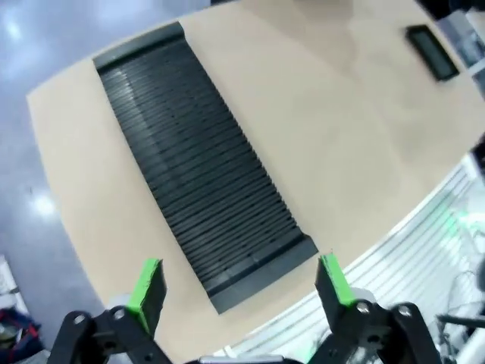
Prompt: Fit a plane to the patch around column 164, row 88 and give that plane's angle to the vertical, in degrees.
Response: 89

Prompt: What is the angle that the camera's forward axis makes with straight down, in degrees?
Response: 15

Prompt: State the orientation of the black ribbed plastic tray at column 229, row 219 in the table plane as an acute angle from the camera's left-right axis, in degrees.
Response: 60

